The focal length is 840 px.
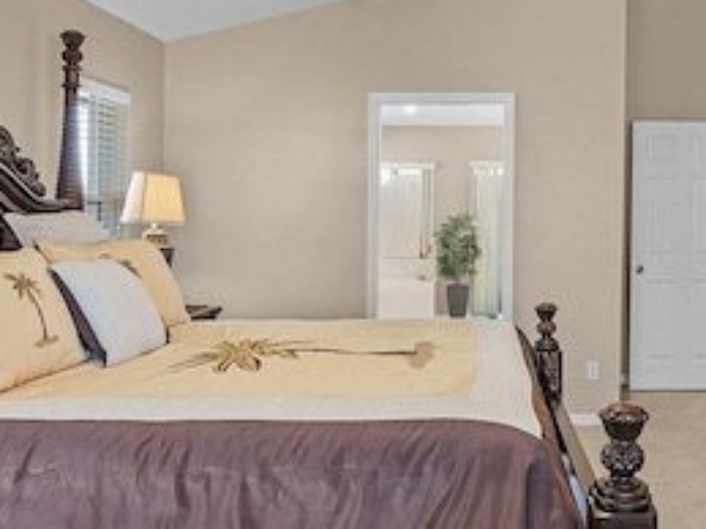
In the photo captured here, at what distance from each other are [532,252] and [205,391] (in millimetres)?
3497

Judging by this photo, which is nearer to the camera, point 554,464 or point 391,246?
point 554,464

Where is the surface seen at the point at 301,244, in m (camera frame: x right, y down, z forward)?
(-0.32, -0.14, 5.77)

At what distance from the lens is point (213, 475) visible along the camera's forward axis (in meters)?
1.87

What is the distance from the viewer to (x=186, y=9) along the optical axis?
5207 mm

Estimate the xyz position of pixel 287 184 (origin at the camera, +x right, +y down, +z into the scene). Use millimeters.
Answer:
(-409, -544, 5753)

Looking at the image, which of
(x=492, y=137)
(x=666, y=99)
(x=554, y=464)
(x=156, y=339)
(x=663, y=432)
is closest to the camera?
(x=554, y=464)

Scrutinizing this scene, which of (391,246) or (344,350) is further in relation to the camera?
(391,246)

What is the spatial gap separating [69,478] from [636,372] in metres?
5.16

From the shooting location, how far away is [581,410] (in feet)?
17.8

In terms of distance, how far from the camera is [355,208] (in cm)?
569

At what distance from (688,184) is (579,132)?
142 centimetres

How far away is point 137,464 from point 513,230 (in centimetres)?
389

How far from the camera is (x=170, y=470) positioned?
189 centimetres

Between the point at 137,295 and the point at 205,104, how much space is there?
9.52 feet

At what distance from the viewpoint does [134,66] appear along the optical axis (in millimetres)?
5380

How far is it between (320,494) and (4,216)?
2277 mm

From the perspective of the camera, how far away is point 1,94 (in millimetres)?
4073

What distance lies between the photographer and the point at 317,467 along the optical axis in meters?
1.84

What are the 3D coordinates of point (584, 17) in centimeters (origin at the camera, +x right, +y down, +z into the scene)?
(154, -163, 535)

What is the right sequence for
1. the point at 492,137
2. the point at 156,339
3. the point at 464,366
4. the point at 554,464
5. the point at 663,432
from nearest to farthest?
the point at 554,464
the point at 464,366
the point at 156,339
the point at 663,432
the point at 492,137

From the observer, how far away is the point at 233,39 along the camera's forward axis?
5.75m
